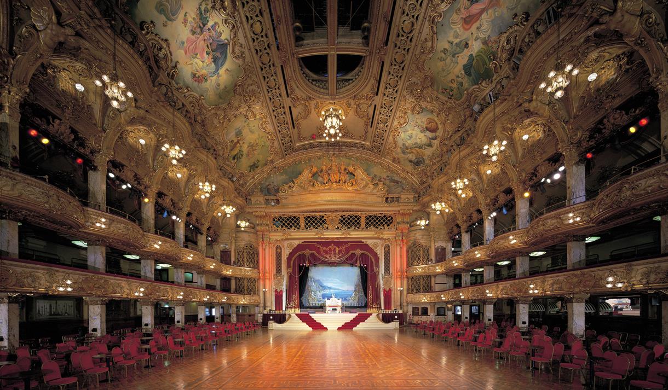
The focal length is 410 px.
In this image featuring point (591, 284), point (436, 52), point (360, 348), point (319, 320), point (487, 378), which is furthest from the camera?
point (319, 320)

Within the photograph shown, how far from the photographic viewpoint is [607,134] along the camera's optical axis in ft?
42.5

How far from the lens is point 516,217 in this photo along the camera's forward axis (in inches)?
717

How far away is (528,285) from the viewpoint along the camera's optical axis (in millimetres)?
15805

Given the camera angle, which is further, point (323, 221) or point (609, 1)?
point (323, 221)

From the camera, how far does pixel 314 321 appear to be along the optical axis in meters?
27.5

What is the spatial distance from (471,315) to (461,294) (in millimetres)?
8704

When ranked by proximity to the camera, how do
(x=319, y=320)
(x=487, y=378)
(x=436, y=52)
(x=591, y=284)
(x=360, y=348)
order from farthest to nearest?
(x=319, y=320)
(x=436, y=52)
(x=360, y=348)
(x=591, y=284)
(x=487, y=378)

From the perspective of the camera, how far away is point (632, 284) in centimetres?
1033

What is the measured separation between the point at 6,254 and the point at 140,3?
28.2 ft

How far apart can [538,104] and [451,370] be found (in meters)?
9.64

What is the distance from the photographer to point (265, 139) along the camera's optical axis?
26.4m

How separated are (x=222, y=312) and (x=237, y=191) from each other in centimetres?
878

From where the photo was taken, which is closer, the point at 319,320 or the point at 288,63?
the point at 288,63

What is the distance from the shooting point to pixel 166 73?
1609 cm

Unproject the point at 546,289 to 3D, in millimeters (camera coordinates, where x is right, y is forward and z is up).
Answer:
(7659, 14641, -3399)

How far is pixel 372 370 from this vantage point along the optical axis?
10.8 meters

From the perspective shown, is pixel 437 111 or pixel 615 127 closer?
pixel 615 127

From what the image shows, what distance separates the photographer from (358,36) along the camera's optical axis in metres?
19.5

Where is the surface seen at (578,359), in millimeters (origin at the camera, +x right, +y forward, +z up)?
(5481, 9094, -3683)

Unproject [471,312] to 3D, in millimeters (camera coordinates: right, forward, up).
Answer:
(10392, 30609, -8843)

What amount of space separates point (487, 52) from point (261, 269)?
20.8 m

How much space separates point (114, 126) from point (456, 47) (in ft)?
46.1
